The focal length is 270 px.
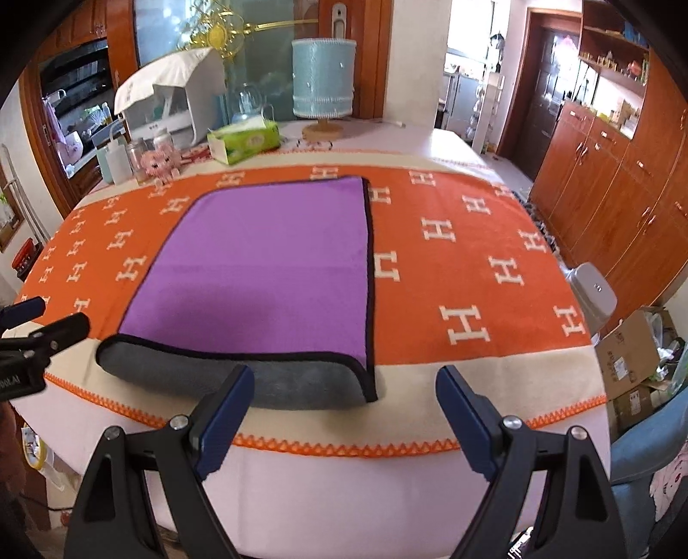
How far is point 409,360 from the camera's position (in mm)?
229

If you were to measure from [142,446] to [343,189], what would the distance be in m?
0.388

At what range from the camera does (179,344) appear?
0.224 m

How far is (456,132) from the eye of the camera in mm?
2570

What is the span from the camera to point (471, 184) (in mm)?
433

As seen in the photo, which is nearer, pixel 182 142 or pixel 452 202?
pixel 452 202

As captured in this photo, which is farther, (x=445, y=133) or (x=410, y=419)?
(x=445, y=133)

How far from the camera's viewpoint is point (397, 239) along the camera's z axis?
0.325 metres

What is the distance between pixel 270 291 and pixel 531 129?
3.312 meters

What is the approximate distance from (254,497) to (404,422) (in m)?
0.139

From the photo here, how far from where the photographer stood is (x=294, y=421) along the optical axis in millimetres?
195

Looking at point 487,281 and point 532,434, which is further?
point 487,281

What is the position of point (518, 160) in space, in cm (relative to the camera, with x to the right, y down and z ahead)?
(205.2, -159.8, 230.0)

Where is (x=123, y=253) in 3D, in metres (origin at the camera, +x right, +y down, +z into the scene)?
(-0.356, -0.068, 0.308)

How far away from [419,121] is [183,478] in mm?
865

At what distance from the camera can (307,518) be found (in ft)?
0.482

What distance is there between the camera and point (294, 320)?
0.247 m
